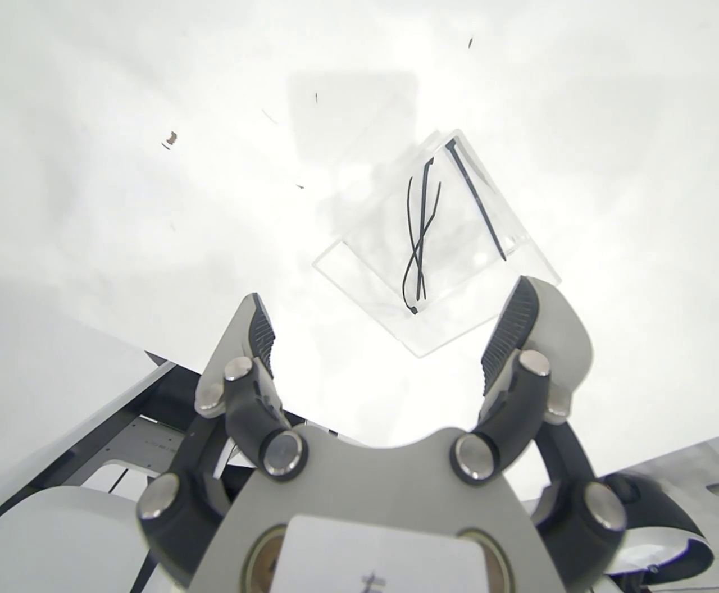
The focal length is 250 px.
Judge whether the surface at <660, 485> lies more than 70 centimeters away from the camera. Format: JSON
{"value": true}
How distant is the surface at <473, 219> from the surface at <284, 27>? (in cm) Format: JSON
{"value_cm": 13.9}
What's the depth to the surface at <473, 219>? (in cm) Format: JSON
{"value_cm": 15.8}
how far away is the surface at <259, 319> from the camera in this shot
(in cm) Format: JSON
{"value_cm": 10.7}
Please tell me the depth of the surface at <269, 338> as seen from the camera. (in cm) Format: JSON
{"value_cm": 11.0}
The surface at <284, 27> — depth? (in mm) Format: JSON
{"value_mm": 119}
